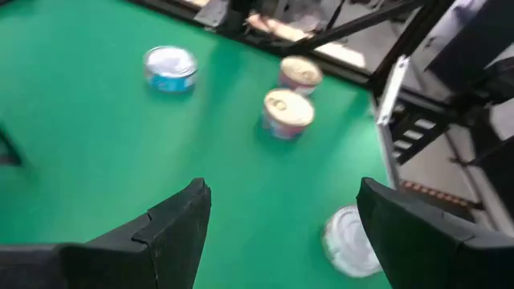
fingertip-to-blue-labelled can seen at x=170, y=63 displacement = 0.15 metres to the left, 0.04 metres up, 0.34 metres forward
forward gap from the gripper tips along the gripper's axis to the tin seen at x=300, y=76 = 0.42 metres
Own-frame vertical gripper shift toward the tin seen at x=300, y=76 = Up
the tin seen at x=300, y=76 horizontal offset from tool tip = 0.07 metres to the right
